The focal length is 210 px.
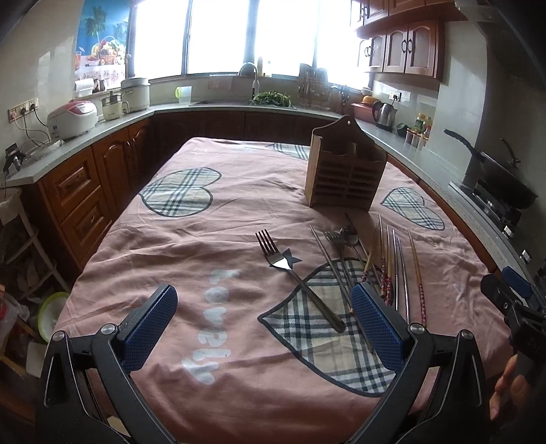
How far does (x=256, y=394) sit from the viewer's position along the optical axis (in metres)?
0.141

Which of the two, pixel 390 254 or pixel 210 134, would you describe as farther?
pixel 210 134

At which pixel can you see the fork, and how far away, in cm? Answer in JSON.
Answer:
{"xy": [289, 269], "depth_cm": 27.3}

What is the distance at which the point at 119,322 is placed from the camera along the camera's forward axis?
18.1 centimetres

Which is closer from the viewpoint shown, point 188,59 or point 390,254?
point 390,254

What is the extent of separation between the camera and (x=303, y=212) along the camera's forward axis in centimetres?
38.6

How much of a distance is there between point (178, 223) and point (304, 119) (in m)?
1.315

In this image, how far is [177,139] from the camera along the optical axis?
1409 mm

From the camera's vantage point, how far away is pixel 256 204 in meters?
0.389

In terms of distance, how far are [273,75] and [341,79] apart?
2.349 feet

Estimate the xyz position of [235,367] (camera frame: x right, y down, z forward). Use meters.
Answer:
(-0.025, 0.134, 0.163)

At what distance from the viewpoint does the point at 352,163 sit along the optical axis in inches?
13.83

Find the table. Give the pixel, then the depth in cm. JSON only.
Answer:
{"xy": [142, 246], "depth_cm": 28.0}

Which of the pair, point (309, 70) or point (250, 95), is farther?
point (250, 95)

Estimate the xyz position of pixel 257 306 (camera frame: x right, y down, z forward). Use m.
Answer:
(-0.006, 0.093, 0.228)

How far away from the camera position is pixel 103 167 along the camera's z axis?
2.815 feet

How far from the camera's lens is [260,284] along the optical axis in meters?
0.252

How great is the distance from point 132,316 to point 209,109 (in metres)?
1.500

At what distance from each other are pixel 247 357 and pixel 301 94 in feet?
6.084
